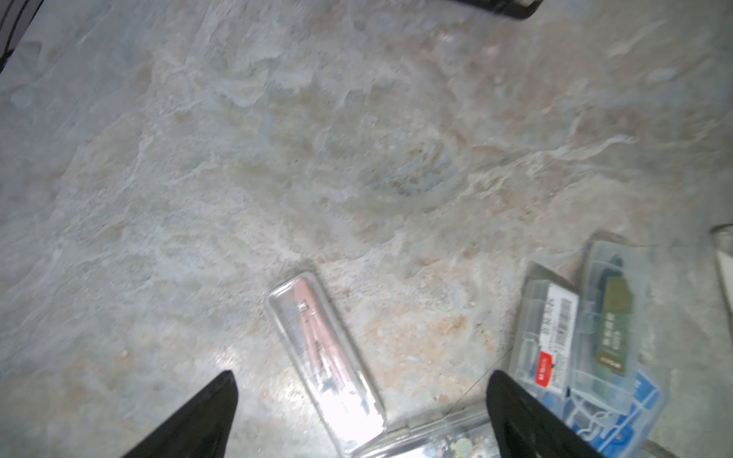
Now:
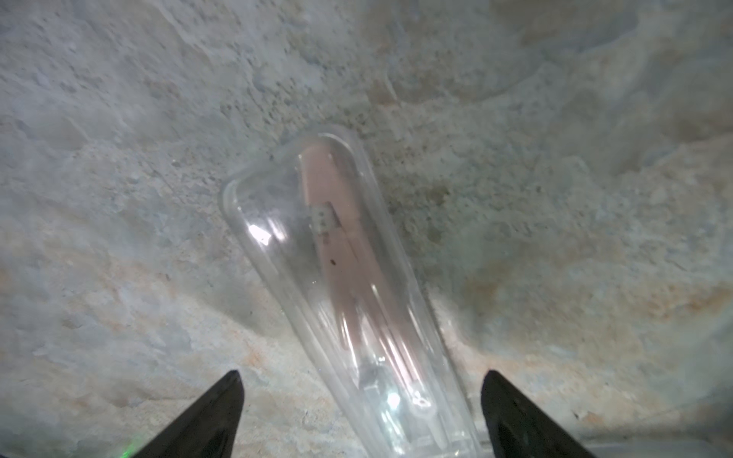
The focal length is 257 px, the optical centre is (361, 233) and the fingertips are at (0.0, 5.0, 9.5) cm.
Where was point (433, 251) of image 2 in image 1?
[348, 316]
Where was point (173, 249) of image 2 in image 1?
[230, 331]
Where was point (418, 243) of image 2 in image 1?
[342, 313]
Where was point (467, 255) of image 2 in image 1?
[362, 316]
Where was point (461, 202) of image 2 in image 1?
[356, 294]
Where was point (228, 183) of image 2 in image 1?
[264, 296]
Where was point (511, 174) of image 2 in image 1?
[371, 282]
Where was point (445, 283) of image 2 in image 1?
[356, 331]
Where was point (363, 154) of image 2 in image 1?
[316, 281]
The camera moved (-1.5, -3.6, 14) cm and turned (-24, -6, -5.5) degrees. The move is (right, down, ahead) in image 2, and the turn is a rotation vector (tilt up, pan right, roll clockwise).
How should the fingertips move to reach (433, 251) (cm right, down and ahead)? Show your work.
In image 1: (348, 316)
Lens distortion: small
With the camera's turn undone = (348, 316) rotated by (24, 6, 5.5) degrees = (373, 205)
Parallax in x = 373 − 433 = -60 px
Pixels from centre = 373 − 361 = 12 px
Depth = (focal length × move right − pixels from centre × move ahead) / parallax = (257 × (-1.5) − 12 × 14) / (-60) = (-385.5 − 168) / (-60) = -553.5 / (-60) = 9.2 cm
Right of the camera = (x − centre x) × depth / focal length = (433 − 361) × 9.2 / 257 = 2.6 cm
Down from the camera = (y − centre y) × depth / focal length = (251 − 233) × 9.2 / 257 = 0.6 cm
Offset = (right, down, depth) − fingertips = (2.6, 0.6, 9.2) − (0.0, 5.0, 9.5) = (2.6, -4.4, -0.3) cm
Would closing now pinch that exact spot? no
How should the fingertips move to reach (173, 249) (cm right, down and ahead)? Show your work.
In image 1: (230, 331)
Lens distortion: small
With the camera's turn undone = (230, 331) rotated by (24, 6, 5.5) degrees = (266, 207)
Parallax in x = 266 − 173 = 93 px
Pixels from centre = 266 − 361 = -95 px
Depth = (focal length × move right − pixels from centre × move ahead) / parallax = (257 × (-1.5) − (-95) × 14) / 93 = (-385.5 − (-1330)) / 93 = 944.5 / 93 = 10.2 cm
Right of the camera = (x − centre x) × depth / focal length = (173 − 361) × 10.2 / 257 = -7.5 cm
Down from the camera = (y − centre y) × depth / focal length = (249 − 233) × 10.2 / 257 = 0.6 cm
Offset = (right, down, depth) − fingertips = (-7.5, 0.6, 10.2) − (0.0, 5.0, 9.5) = (-7.5, -4.4, 0.7) cm
Would closing now pinch that exact spot? no
